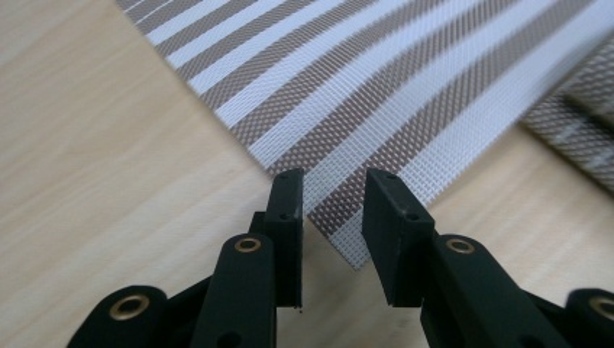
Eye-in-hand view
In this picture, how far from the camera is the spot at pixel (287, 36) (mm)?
139mm from the camera.
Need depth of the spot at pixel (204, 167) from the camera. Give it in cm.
Estimated at 12.8cm.
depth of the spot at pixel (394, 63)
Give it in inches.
That's 4.8in.
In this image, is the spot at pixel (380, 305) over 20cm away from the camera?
No
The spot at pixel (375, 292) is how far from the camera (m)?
Maybe 0.104m.
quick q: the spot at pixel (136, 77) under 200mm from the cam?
Yes
